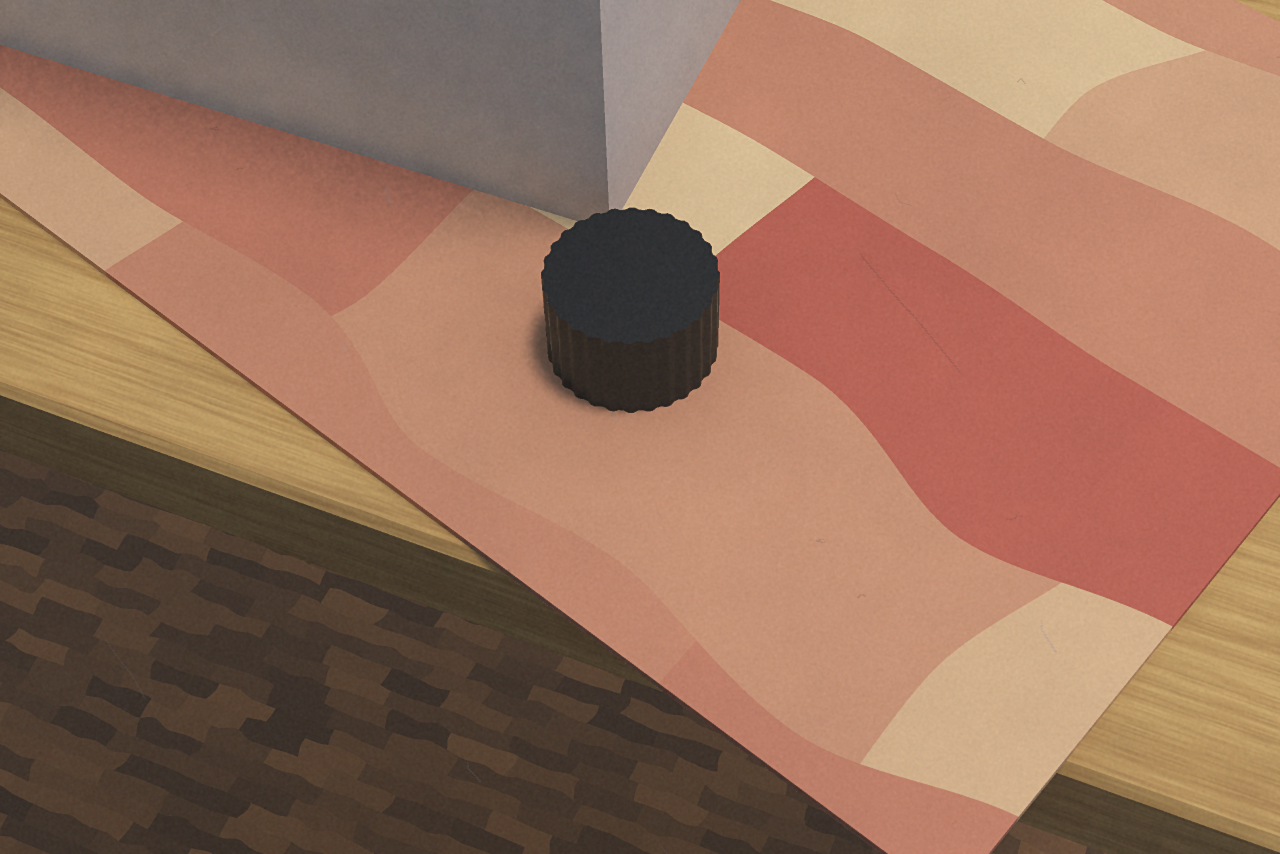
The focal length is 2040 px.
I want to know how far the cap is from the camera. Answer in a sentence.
The depth is 407 mm.

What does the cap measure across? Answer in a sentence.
I'd estimate 35 mm.

